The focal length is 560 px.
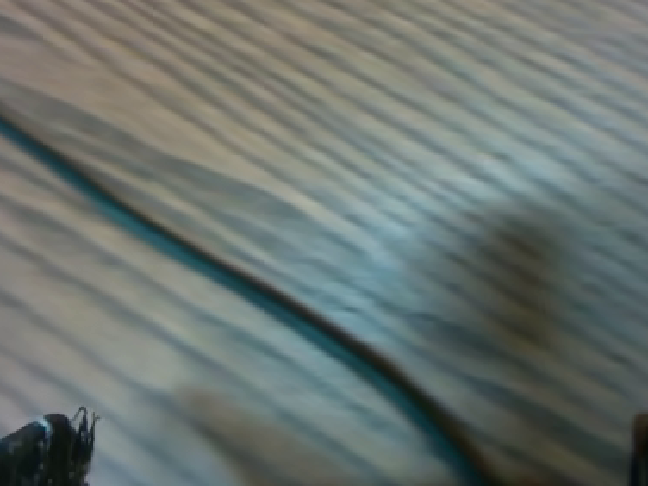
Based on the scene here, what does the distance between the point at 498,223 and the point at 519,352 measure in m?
0.03

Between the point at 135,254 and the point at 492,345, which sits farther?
the point at 135,254

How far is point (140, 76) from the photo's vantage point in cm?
13.1

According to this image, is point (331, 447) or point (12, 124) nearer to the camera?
point (331, 447)

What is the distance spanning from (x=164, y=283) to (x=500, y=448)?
77 millimetres

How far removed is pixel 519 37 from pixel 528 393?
69 mm

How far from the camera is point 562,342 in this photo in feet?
0.33

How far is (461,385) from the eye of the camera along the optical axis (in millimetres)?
105

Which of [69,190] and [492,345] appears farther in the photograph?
[69,190]

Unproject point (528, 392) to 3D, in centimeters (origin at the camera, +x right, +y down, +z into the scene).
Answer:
(3.8, 2.8, 10.1)

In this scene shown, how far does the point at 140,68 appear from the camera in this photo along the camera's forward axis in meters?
0.13

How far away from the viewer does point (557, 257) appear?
4.02 inches

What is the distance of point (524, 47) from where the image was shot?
0.353 feet

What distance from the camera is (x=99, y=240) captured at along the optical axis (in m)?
0.13

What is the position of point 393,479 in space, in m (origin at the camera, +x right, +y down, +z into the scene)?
(0.014, 0.046, 0.107)

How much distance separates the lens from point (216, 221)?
12.2cm

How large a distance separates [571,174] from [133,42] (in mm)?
101

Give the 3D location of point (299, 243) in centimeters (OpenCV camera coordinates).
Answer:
(-0.5, 0.0, 11.7)

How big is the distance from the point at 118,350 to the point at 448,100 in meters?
0.09

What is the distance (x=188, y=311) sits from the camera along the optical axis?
0.12 metres

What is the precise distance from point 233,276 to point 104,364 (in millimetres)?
36
